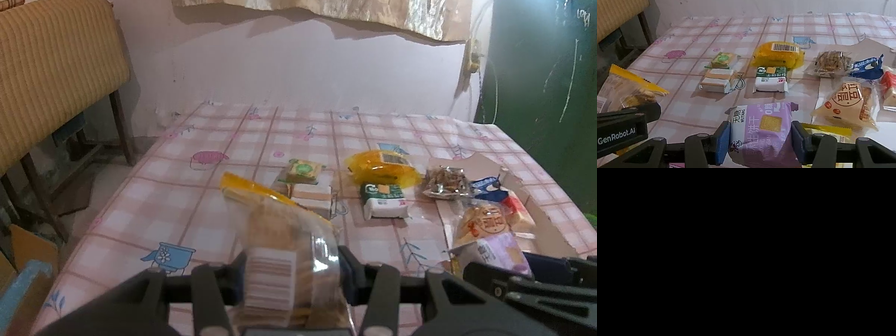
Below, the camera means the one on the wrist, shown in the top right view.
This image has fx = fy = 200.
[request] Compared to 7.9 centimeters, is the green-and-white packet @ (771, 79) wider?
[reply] no
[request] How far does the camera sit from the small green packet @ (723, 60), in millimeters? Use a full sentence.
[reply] From the viewpoint of this photo, the small green packet @ (723, 60) is 403 millimeters away.
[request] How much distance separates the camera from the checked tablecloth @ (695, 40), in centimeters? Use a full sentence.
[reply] The checked tablecloth @ (695, 40) lies at roughly 53.4 centimeters from the camera.
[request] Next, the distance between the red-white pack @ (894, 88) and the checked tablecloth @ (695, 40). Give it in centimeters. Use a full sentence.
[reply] The red-white pack @ (894, 88) and the checked tablecloth @ (695, 40) sit about 49.0 centimeters from each other.
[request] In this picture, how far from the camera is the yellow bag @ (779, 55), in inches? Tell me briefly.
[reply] The depth of the yellow bag @ (779, 55) is 14.1 inches.
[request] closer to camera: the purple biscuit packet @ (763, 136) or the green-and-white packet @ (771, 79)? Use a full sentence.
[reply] Comparing the purple biscuit packet @ (763, 136) and the green-and-white packet @ (771, 79), the smaller distance from the camera belongs to the purple biscuit packet.
